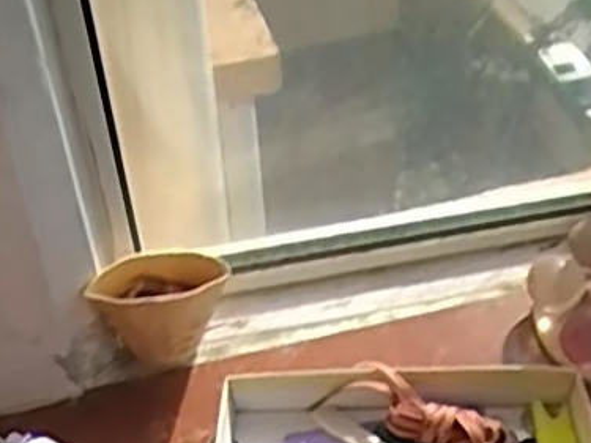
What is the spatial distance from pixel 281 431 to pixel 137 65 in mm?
461

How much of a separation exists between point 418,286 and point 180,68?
41.1 cm

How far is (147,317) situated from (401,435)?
7.18 inches

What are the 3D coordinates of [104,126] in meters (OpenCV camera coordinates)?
(-0.123, -0.061, 0.645)

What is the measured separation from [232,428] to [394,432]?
0.346ft

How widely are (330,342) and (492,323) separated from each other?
11.6 cm

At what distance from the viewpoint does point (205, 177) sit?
1153 millimetres

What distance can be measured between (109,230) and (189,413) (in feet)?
0.46

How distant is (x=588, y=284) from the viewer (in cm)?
73.4

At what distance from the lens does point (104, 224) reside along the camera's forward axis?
652 millimetres

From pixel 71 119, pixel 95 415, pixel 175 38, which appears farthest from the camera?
pixel 175 38

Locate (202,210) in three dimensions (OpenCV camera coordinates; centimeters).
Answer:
(-10.9, -1.3, 117.6)

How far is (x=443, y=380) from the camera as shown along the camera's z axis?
64.9cm

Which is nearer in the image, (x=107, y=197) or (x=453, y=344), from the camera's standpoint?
(x=107, y=197)

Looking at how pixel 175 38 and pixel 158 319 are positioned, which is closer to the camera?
pixel 158 319

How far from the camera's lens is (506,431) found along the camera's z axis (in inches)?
25.10

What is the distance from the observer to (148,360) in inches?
27.70

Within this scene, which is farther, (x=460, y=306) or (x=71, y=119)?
(x=460, y=306)

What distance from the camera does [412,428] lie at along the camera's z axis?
64.8cm

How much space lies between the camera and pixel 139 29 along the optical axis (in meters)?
0.98

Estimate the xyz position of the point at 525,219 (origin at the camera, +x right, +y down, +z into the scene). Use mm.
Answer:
(169, -1, 756)

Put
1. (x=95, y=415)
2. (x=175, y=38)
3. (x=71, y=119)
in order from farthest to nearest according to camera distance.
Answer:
(x=175, y=38) → (x=95, y=415) → (x=71, y=119)

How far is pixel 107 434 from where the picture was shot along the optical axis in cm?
70.6
